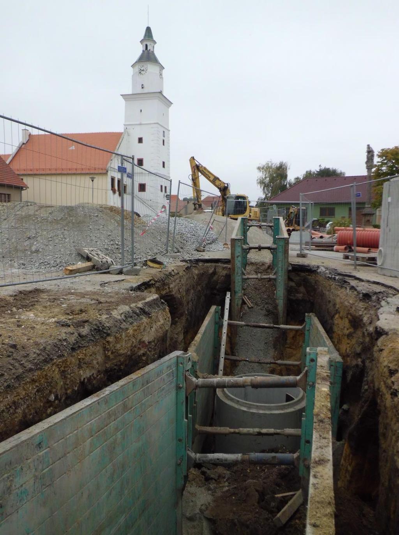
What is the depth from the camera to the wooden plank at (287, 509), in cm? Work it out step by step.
Edges: (302, 493), (275, 525)
Actual size across the line of sight ≈ 39.8 cm
Size in the image = √((302 - 275)² + (525 - 493)²) = 42 px
Focal length ≈ 370 px
Distance = focal length · actual size / size in the image = 370 · 39.8 / 42 = 350.6 cm
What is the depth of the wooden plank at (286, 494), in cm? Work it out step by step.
Edges: (274, 496), (297, 492)
Actual size across the line of sight ≈ 24.1 cm
Size in the image = √((297 - 274)² + (496 - 492)²) = 23 px
Distance = focal length · actual size / size in the image = 370 · 24.1 / 23 = 387.7 cm
